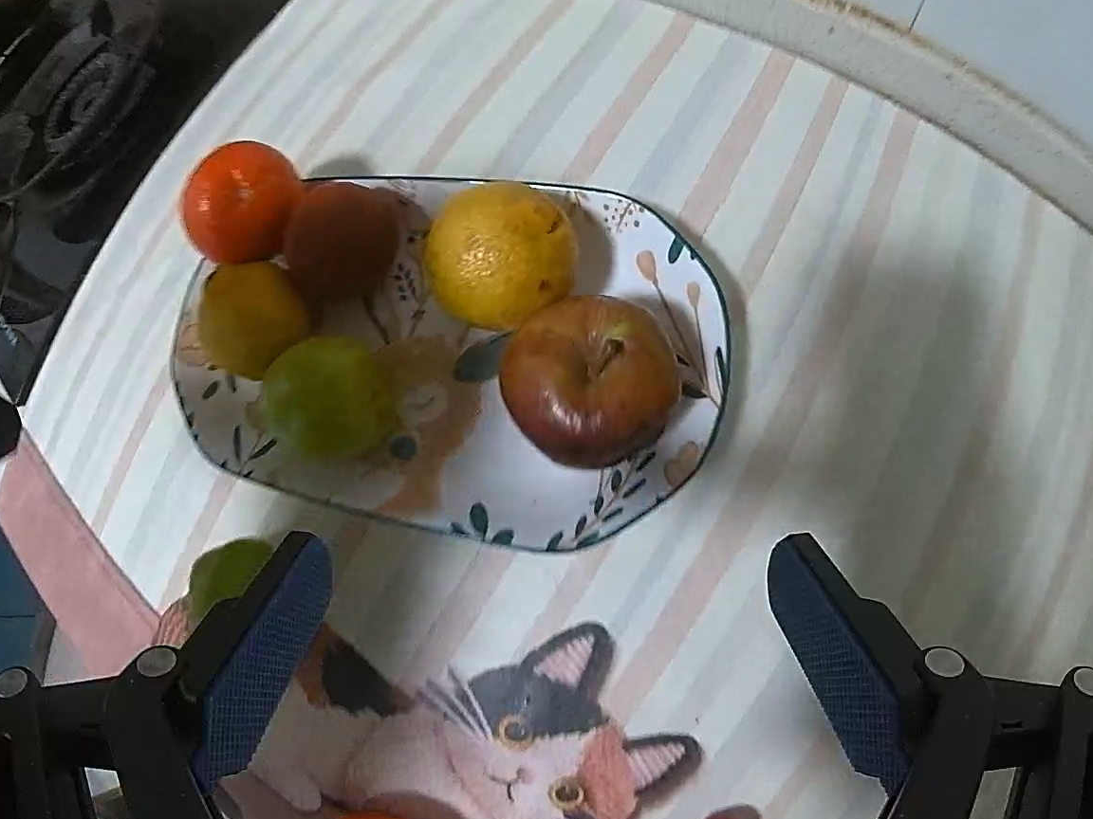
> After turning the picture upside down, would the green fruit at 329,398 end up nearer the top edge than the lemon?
yes
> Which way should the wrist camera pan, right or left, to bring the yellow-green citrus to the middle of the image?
left
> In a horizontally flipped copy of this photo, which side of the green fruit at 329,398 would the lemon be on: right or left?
left
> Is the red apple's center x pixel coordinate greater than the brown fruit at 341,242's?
yes
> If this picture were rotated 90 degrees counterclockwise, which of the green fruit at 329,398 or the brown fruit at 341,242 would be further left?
the brown fruit
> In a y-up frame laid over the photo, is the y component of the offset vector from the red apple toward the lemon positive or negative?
positive
